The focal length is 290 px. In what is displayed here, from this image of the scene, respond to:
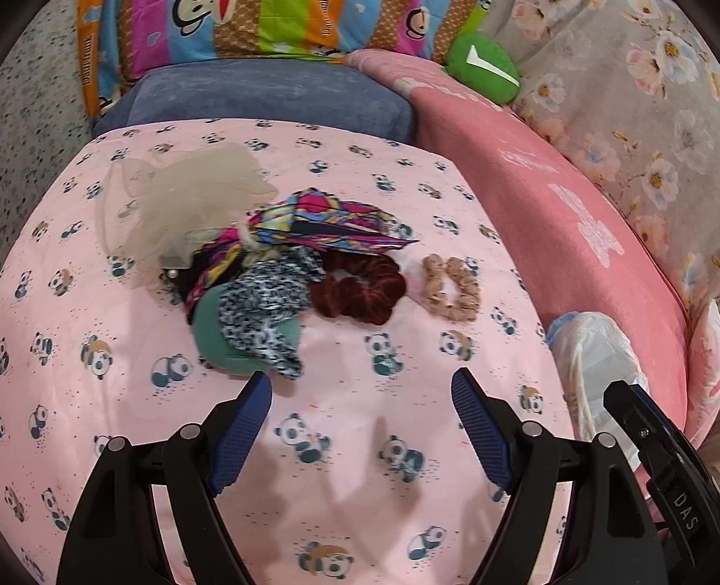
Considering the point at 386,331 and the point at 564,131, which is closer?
the point at 386,331

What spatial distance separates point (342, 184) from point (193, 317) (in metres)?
0.23

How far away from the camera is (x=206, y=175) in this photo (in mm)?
179

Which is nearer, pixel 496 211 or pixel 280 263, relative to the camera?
pixel 280 263

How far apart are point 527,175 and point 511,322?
0.37 metres

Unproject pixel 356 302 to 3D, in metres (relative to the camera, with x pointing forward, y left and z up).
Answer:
(0.214, 0.002, -0.007)

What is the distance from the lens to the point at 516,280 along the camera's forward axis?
1.066ft

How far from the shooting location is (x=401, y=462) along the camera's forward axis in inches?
6.89

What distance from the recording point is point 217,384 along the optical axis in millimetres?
171

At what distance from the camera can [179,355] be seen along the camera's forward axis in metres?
0.17

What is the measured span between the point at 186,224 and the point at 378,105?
648 millimetres

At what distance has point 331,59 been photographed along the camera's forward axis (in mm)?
765

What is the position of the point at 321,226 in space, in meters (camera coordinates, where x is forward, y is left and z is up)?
(0.202, 0.028, 0.048)

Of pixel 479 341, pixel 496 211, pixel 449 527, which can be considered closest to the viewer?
pixel 449 527

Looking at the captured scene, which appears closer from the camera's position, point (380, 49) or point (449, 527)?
point (449, 527)

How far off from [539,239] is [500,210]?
0.10 metres

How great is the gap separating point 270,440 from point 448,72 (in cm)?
136.6

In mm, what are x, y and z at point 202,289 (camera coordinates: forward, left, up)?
(170, 104, 2)

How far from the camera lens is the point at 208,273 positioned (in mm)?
172

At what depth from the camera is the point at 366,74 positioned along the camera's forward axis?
74.5cm

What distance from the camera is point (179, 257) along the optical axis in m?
0.16

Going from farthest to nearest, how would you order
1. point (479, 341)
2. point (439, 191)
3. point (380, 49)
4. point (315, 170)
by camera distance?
1. point (380, 49)
2. point (439, 191)
3. point (315, 170)
4. point (479, 341)

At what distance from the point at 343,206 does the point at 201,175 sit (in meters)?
0.12
